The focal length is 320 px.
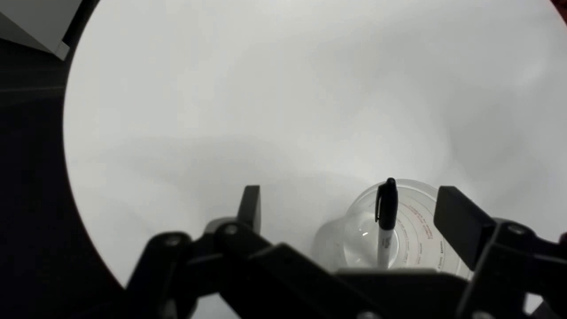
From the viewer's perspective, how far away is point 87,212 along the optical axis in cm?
33.2

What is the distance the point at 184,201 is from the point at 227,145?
0.074 m

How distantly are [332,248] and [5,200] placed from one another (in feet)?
2.059

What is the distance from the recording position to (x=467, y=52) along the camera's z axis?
0.382 meters

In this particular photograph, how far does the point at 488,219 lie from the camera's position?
12.7 centimetres

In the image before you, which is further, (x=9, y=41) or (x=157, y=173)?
(x=9, y=41)

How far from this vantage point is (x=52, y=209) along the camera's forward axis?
597 millimetres

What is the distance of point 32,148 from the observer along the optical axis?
2.061ft

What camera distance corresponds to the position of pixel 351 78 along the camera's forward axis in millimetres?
374

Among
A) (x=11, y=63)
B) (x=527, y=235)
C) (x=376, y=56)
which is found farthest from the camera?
(x=11, y=63)

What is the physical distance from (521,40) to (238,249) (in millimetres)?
442

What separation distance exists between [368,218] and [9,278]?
2.065 feet

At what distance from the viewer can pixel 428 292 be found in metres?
0.088

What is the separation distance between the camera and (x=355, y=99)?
369 mm

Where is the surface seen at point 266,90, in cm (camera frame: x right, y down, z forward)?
(-2.3, -8.0, 36.9)

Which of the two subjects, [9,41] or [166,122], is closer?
[166,122]

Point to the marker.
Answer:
(388, 208)

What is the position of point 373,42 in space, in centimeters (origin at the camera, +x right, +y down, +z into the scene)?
(10.3, -14.0, 38.4)
